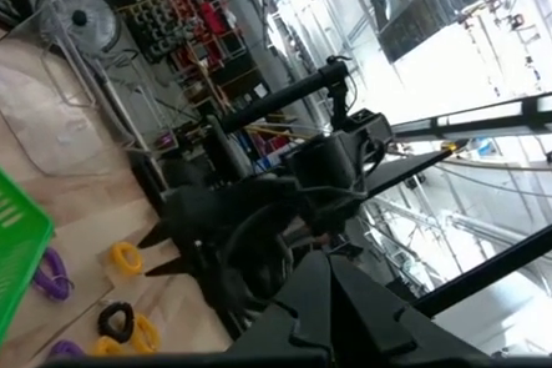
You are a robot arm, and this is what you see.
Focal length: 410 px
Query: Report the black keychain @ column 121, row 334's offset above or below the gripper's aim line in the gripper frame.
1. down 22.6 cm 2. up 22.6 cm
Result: 1. down 22.6 cm
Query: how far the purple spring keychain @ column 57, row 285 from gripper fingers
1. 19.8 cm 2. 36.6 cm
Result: 2. 36.6 cm
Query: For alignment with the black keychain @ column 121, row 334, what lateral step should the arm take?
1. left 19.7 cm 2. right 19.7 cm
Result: 1. left 19.7 cm
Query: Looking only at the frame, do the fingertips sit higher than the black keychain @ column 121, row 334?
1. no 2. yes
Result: 2. yes
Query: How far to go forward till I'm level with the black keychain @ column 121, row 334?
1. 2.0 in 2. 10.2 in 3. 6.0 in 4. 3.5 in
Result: 2. 10.2 in
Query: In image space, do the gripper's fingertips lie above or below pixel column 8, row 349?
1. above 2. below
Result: 1. above
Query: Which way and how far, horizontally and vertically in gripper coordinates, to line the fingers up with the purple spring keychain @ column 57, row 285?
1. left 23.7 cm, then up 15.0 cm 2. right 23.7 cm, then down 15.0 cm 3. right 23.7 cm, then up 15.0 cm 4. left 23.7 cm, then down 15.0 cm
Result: 4. left 23.7 cm, then down 15.0 cm
